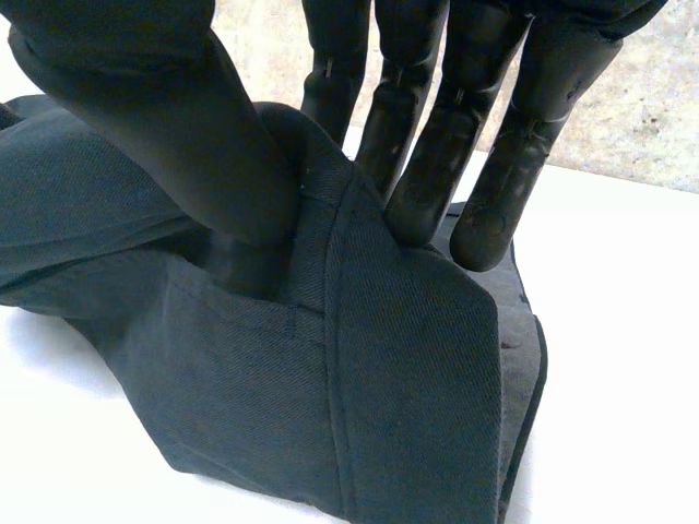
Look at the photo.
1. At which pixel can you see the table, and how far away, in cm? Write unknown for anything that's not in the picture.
(623, 326), 33 cm
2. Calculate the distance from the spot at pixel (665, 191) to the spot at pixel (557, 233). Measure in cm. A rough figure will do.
21 cm
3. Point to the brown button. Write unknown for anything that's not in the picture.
unknown
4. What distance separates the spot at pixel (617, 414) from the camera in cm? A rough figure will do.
27 cm
